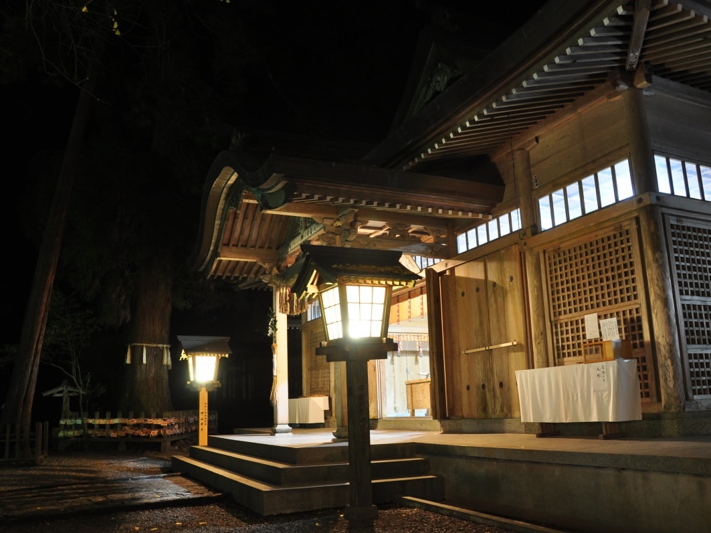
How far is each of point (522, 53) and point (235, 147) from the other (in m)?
4.85

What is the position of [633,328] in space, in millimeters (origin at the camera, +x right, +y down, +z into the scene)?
(3164, 710, 6518)

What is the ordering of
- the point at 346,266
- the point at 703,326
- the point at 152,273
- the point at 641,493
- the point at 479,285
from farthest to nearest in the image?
the point at 152,273 > the point at 479,285 > the point at 703,326 > the point at 346,266 > the point at 641,493

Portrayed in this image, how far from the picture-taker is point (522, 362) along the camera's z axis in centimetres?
795

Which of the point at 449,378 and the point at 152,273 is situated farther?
the point at 152,273

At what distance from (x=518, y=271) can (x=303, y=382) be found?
336 inches

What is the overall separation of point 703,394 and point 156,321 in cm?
1462

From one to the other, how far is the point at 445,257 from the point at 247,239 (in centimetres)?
408

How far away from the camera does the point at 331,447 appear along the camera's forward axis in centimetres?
687

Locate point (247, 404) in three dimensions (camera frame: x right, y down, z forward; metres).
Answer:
(-3.83, 4.90, 20.58)

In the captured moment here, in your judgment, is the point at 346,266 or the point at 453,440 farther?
the point at 453,440

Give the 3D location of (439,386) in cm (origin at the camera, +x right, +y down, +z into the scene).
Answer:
(136, 193, 932)

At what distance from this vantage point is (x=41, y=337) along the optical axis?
1555 centimetres

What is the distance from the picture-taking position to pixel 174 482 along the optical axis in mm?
8993

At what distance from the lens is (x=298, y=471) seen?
6.37m

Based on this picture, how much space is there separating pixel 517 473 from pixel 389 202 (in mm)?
4031

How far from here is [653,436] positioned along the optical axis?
237 inches

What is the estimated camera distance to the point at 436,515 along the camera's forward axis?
5.59m

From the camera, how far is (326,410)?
1378 centimetres

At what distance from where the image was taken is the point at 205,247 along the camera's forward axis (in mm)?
11270

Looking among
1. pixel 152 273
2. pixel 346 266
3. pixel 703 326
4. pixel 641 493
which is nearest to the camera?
pixel 641 493

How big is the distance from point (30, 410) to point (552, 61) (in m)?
15.1
